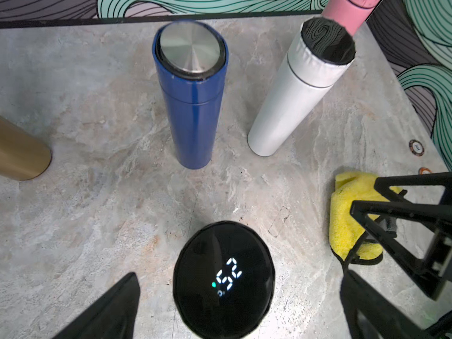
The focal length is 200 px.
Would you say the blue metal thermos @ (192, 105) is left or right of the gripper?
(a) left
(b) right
a

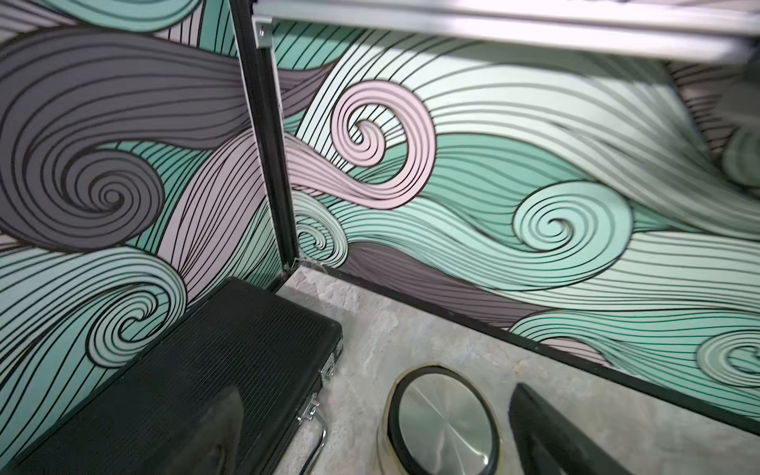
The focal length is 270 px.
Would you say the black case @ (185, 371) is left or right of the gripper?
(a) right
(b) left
b

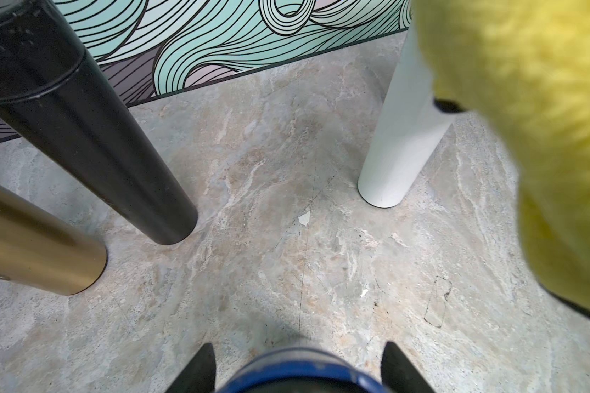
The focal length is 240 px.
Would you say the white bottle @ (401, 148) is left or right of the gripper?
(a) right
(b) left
a

